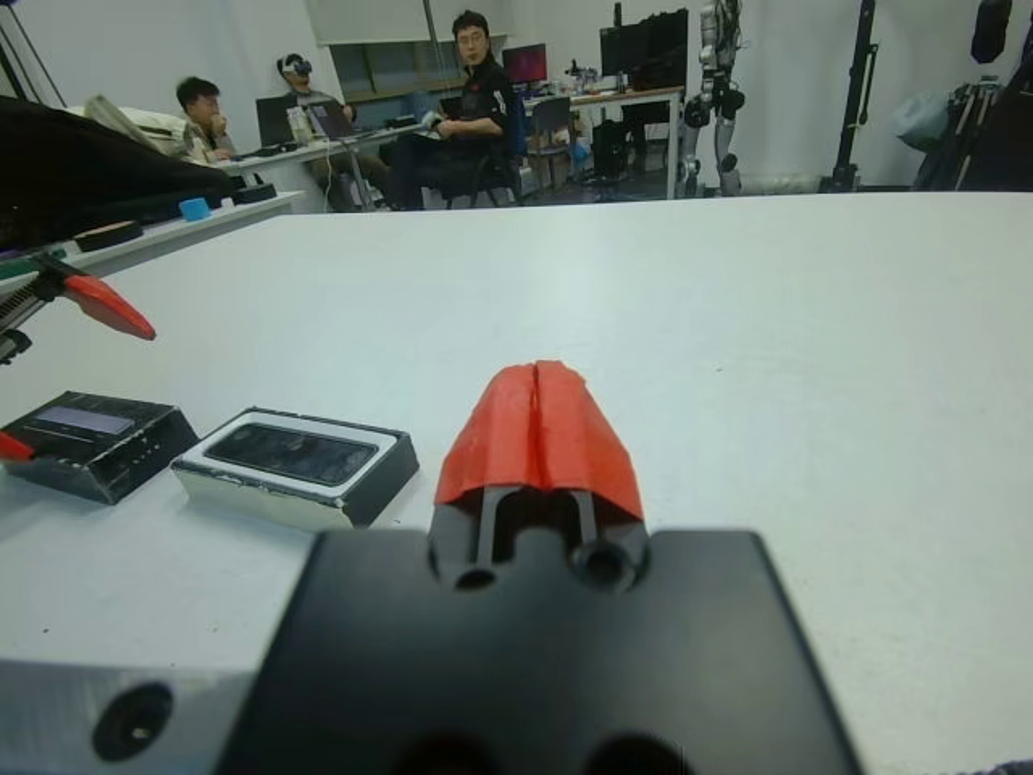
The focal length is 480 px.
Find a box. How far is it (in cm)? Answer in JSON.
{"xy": [302, 472], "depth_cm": 20.9}
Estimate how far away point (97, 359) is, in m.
0.409
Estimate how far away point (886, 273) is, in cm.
36.4
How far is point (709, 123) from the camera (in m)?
2.275
